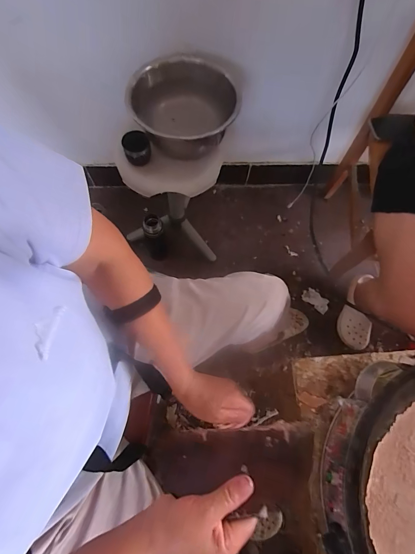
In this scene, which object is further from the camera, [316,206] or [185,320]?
[316,206]

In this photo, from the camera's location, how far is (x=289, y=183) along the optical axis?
1218mm

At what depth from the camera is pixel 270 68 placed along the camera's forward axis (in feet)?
2.49

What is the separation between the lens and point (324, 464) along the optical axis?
0.46m

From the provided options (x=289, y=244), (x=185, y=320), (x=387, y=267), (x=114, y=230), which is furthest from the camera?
(x=289, y=244)

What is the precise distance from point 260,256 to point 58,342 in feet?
3.20

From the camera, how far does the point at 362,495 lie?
0.37 meters

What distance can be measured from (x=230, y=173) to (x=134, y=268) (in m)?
0.93

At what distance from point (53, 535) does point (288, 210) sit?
111.7cm

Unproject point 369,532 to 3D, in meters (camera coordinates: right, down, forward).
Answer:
(0.188, 0.297, 0.354)

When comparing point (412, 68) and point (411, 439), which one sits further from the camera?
point (412, 68)

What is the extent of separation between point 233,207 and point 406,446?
3.125ft

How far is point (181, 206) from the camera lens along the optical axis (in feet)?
3.50

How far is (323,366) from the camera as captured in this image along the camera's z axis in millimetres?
559

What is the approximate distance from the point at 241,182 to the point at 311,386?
0.89 meters

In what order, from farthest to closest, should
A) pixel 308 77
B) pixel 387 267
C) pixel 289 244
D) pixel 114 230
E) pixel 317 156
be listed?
pixel 289 244
pixel 317 156
pixel 308 77
pixel 387 267
pixel 114 230

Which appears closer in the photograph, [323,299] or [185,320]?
[185,320]

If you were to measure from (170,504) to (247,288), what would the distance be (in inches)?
13.65

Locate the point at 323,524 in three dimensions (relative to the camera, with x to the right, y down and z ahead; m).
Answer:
(0.180, 0.384, 0.474)

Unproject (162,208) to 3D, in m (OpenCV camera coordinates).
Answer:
(-0.164, -0.249, 1.138)

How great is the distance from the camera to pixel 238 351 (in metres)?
0.99

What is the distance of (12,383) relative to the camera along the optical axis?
0.20 meters

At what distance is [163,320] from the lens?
0.42 metres
